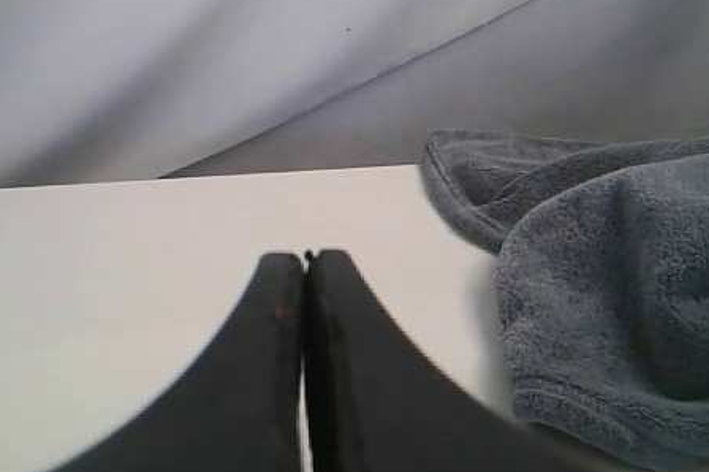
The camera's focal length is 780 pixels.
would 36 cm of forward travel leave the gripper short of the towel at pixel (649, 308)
no
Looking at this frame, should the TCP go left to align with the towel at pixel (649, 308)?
no
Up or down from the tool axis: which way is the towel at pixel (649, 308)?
down
